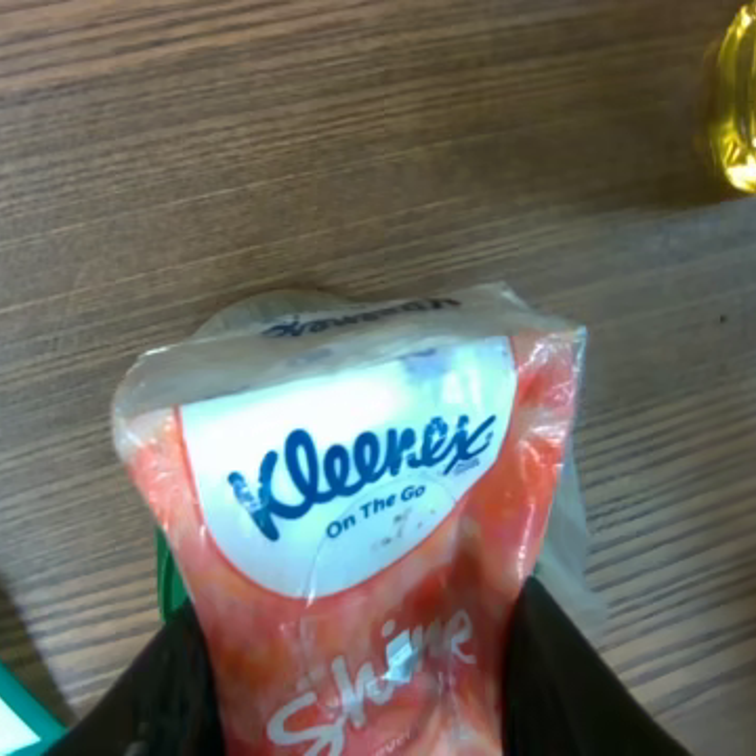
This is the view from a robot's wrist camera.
From the tips of the fingers, how far is it to the red-and-white Kleenex tissue pack at column 364, row 484? Measured from the fingertips, the red-and-white Kleenex tissue pack at column 364, row 484 is 1.3 inches away.
